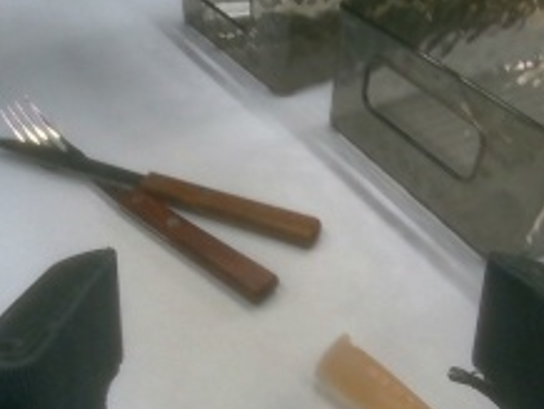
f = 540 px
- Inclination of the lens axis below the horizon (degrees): 41 degrees
